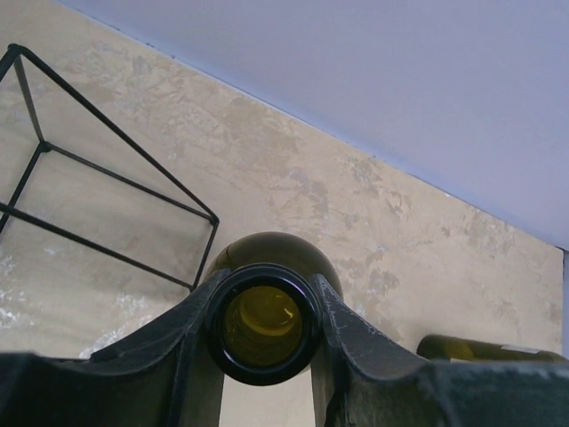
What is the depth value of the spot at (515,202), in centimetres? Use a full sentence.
The spot at (515,202) is at a depth of 69.8 cm.

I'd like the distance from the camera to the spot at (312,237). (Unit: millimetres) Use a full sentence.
Looking through the camera, the spot at (312,237) is about 539 mm away.

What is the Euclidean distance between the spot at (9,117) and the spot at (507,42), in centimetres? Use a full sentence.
Between the spot at (9,117) and the spot at (507,42), the distance is 49.6 cm.

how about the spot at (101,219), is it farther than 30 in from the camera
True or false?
false

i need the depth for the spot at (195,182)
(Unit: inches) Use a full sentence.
From the viewpoint of this photo, the spot at (195,182) is 18.4 in away.

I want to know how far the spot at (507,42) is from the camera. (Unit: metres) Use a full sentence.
The z-distance from the camera to the spot at (507,42) is 0.363 m.

